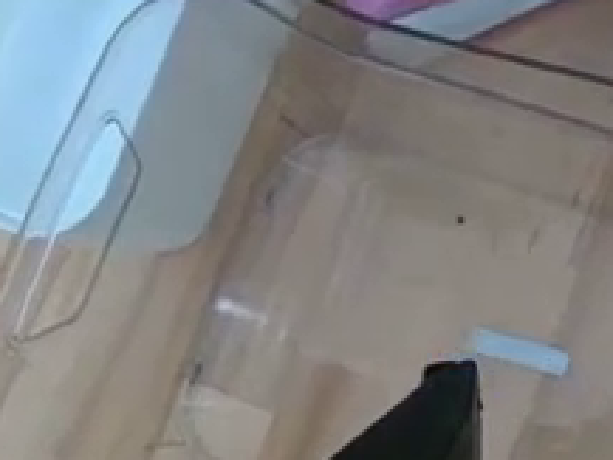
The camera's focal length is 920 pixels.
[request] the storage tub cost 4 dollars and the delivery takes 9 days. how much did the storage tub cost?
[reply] the storage tub cost 4 dollars.
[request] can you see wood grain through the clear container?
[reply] yes, you can
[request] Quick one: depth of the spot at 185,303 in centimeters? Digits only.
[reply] 39.5
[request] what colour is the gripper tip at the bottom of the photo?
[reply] black
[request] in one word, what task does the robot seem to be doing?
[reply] tidying
